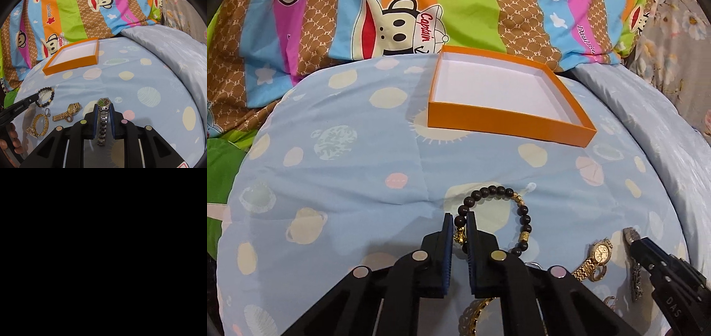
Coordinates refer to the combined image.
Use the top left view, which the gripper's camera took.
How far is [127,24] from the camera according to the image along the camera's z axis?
0.39 m

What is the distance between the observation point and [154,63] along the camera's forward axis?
195mm

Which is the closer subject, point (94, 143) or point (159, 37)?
point (94, 143)

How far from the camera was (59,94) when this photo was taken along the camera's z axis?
0.18m

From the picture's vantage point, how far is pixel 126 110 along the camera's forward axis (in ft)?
0.42

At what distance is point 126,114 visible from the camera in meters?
0.12

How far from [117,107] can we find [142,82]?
7.9 cm

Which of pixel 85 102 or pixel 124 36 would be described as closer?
pixel 85 102

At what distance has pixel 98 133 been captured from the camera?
0.356ft

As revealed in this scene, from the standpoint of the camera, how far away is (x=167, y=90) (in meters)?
0.13

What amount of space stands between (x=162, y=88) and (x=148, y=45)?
0.606ft

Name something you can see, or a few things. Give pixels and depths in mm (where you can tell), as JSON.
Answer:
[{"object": "gold bangle", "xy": [41, 124]}, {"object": "pale blue duvet", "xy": [174, 51]}, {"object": "silver watch", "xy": [103, 103], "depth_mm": 127}, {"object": "silver ring", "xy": [47, 111]}, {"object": "gold watch", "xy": [70, 111], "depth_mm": 136}]

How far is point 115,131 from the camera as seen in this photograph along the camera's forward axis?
0.220ft

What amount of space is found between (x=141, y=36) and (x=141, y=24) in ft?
0.99

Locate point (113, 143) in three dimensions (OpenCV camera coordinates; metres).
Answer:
(0.014, 0.085, 0.097)

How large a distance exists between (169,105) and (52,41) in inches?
24.93

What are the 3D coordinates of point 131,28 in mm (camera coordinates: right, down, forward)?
(162, -348, 362)

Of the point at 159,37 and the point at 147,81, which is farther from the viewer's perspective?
the point at 159,37
